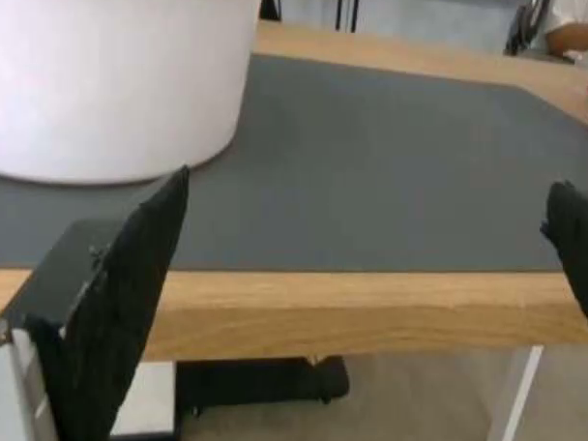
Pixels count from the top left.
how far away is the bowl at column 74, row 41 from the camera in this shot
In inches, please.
9.4

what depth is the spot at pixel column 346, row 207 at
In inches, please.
12.0

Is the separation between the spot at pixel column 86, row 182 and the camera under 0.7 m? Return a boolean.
True

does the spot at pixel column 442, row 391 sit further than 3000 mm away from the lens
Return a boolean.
False

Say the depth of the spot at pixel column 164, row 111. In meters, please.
0.277

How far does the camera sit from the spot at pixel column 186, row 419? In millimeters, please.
1211

